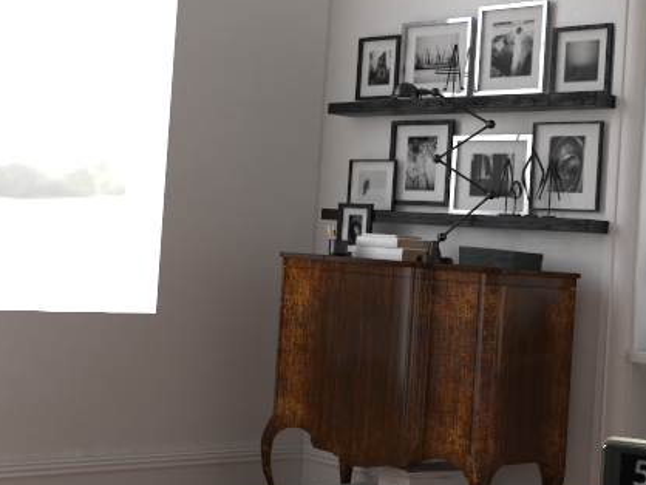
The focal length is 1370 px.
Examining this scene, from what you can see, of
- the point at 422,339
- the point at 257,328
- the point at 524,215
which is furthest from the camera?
the point at 257,328

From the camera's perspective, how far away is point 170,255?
6.39 meters

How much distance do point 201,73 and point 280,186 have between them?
75cm

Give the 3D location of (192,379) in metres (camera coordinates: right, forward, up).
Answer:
(-0.62, 6.52, -0.65)

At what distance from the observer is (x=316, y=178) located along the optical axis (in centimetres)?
706

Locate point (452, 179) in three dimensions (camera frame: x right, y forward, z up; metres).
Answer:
(0.59, 6.43, 0.29)

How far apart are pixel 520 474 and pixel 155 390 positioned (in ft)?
5.48

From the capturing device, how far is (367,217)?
6570 mm

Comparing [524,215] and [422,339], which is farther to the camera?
[524,215]

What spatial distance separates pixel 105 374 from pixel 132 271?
22.5 inches

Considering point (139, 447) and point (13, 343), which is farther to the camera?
point (139, 447)

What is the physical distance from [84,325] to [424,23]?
2.16 metres

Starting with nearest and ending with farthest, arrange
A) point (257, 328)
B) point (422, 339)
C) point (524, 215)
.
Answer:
point (422, 339) → point (524, 215) → point (257, 328)

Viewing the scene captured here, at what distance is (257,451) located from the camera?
683 cm

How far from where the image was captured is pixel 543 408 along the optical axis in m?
5.76

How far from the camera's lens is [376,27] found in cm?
685

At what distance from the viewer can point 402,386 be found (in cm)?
571

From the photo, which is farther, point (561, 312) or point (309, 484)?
point (309, 484)

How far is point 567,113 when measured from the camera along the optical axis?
238 inches

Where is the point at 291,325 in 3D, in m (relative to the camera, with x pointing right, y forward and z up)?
(-0.15, 6.25, -0.37)

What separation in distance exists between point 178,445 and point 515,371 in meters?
1.74

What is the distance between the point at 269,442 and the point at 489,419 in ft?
3.94

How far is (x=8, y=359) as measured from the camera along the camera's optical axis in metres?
5.77
